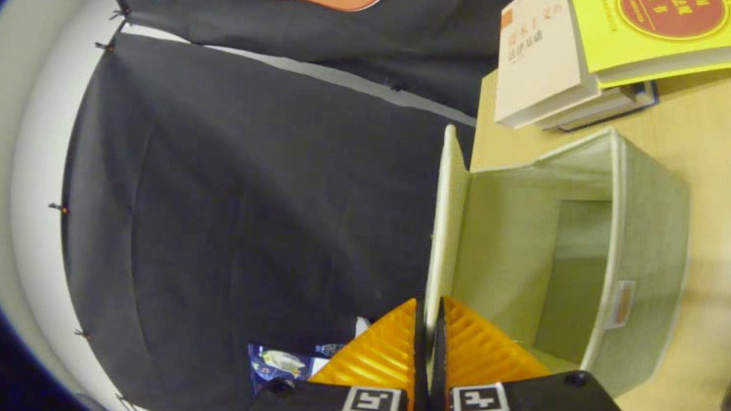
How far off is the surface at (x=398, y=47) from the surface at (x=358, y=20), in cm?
14.2
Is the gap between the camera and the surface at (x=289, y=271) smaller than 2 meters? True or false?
true
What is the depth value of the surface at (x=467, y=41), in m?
0.654
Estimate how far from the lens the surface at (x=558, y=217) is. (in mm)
397
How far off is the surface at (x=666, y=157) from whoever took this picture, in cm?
24.6
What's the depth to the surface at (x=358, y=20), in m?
0.701
